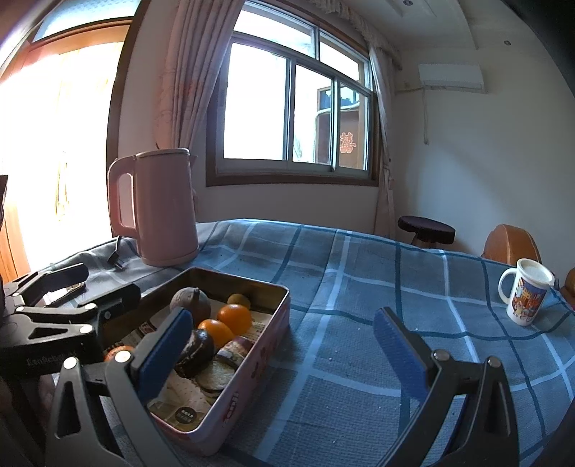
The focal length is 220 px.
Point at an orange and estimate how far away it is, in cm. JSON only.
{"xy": [234, 315], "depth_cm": 22.9}
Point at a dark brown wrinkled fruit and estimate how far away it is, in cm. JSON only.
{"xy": [190, 299], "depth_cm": 22.2}
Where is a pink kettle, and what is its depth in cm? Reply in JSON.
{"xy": [164, 232], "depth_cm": 38.7}
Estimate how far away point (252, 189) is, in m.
1.328
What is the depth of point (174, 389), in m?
0.153
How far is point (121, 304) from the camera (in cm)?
11.3
